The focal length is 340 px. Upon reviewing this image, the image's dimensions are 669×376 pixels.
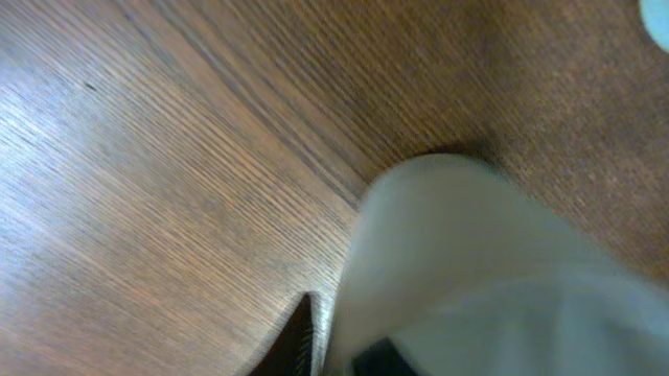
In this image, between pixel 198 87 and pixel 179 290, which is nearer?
pixel 198 87

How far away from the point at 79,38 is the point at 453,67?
0.428 feet

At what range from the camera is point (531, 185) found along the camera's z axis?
0.442ft

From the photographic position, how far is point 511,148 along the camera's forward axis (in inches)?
5.07

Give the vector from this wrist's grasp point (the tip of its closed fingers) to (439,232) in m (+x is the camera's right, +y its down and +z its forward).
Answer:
(0.041, -0.017, 0.037)

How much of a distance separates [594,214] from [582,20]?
77mm

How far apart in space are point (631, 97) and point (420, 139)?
2.96 inches

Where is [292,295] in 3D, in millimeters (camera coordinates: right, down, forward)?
(-21, 51, 162)

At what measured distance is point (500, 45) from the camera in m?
0.114

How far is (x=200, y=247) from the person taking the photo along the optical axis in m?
0.152

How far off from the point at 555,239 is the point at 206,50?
156mm

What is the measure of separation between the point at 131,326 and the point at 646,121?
0.245 metres

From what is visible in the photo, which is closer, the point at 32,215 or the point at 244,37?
the point at 244,37

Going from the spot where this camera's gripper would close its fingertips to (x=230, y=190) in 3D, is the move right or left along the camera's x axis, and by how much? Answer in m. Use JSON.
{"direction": "left", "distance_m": 0.042}

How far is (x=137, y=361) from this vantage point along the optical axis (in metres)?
0.185

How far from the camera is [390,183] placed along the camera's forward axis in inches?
5.30

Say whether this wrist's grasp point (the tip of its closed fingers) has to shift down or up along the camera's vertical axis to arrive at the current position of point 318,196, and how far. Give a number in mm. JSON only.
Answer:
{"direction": "up", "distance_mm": 30}

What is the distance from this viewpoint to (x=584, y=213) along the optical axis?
0.139m

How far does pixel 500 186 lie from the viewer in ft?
0.438

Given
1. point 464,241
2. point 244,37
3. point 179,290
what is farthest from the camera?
point 179,290

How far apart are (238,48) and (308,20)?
0.026 m

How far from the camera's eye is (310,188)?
0.138 m

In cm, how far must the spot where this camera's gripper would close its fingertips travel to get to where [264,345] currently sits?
10.1

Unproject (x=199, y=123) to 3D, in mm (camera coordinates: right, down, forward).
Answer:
(-52, -25, 129)

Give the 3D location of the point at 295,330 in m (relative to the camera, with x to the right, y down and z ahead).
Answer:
(-0.008, 0.030, 0.071)

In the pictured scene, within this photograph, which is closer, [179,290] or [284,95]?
[284,95]

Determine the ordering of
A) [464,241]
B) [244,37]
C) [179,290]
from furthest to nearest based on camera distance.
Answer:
[179,290] → [464,241] → [244,37]
